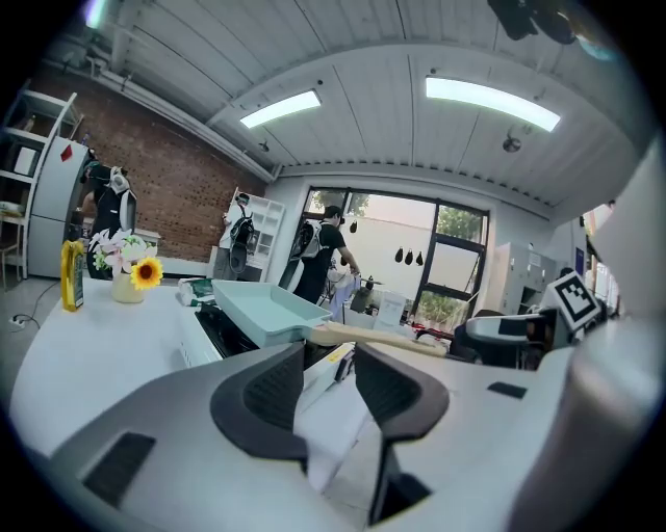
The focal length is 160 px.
The distance between the camera and the point at (x=301, y=186) comes out to 3.19 meters.
In the depth comparison of the point at (x=184, y=267) and the point at (x=390, y=395), the closer one is the point at (x=390, y=395).
From the viewpoint of this photo, the point at (x=307, y=399) is 0.18 meters away.
The distance separating the point at (x=250, y=260) and the point at (x=307, y=399) is roughly 3.18 meters.
As for the point at (x=399, y=129) and the point at (x=250, y=260), the farther away is the point at (x=250, y=260).
From where the picture was taken, the point at (x=207, y=217) is about 2.53 meters away.
Measured point to point, the point at (x=207, y=217) and the point at (x=390, y=395) are 3.61 meters apart.
